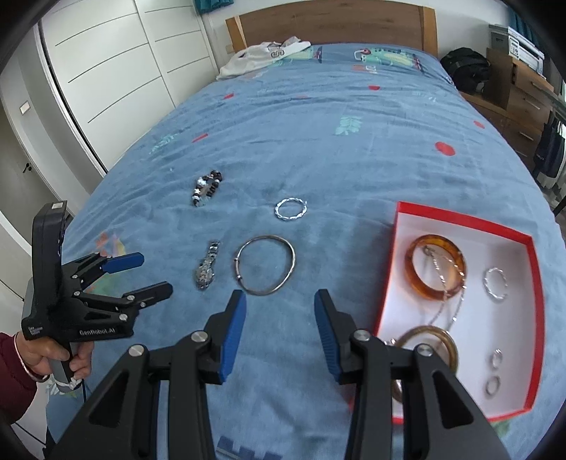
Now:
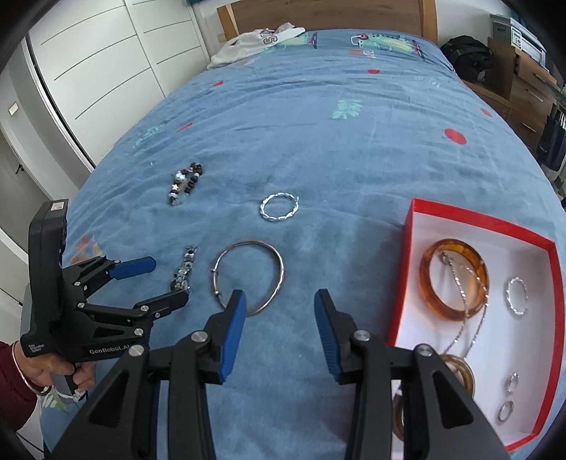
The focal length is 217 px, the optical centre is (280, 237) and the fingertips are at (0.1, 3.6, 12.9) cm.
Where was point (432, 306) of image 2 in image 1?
[416, 287]
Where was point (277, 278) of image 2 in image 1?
[290, 264]
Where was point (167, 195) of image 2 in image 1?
[190, 198]
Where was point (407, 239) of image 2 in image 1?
[393, 234]
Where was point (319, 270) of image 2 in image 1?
[323, 258]
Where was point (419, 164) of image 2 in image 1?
[409, 174]
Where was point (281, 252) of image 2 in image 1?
[292, 244]
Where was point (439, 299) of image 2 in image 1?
[421, 282]
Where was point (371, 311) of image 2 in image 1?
[364, 289]
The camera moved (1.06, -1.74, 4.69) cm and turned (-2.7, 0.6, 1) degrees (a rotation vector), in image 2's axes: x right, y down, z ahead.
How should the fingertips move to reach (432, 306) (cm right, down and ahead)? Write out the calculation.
Match in image 1: (416, 287)
Lens distortion: too large to triangulate
Depth ≈ 13.5 cm
Right of the camera ≈ 12.1 cm
Down from the camera ≈ 5.4 cm
From the fingertips = (right, down, depth) − fingertips = (12.1, 5.4, 13.5) − (0.1, 3.6, 12.9) = (12.0, 1.8, 0.6) cm
Between the fingers? no
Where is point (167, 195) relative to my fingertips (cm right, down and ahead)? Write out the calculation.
Match in image 1: (190, 198)
Lens distortion: too large to triangulate
Depth ≈ 28.3 cm
Right of the camera ≈ -16.4 cm
Down from the camera ≈ -6.2 cm
From the fingertips = (right, down, depth) − fingertips = (-16.4, -6.2, 28.3) − (0.1, 3.6, 12.9) = (-16.5, -9.8, 15.4) cm
Between the fingers? no
